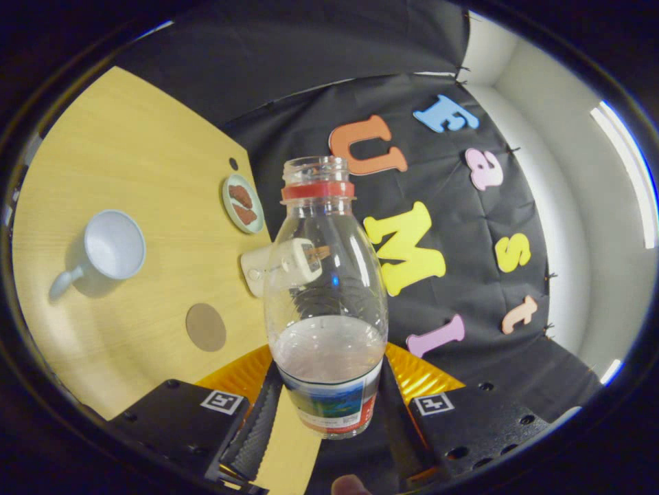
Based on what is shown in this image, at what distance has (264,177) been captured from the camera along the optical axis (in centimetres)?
82.7

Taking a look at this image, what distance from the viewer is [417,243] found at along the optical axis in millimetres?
821

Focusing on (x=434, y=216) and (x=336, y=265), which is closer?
(x=336, y=265)

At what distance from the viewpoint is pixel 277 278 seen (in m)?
0.093

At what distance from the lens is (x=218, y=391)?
67 millimetres

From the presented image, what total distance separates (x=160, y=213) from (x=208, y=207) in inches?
6.36

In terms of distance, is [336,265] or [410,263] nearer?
[336,265]

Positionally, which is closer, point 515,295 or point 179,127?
point 179,127

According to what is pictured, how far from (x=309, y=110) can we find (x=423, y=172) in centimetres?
57.7

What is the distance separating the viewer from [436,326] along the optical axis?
2.663 ft

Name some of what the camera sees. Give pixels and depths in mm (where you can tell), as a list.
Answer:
- wooden table (145, 151)
- clear plastic bottle (327, 295)
- round brown coaster (206, 327): 337 mm
- white cup (111, 246)
- small plate (242, 203): 642 mm

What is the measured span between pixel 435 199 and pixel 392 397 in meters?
0.903

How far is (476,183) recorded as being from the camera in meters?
0.823

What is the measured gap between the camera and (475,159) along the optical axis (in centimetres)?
82.5

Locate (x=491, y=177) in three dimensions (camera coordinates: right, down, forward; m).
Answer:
(0.773, -0.397, 0.821)

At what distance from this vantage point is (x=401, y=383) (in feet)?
0.275

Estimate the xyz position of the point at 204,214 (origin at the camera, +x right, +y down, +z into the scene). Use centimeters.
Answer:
(-29.6, -9.2, 47.3)

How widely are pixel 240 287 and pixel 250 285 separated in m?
0.024
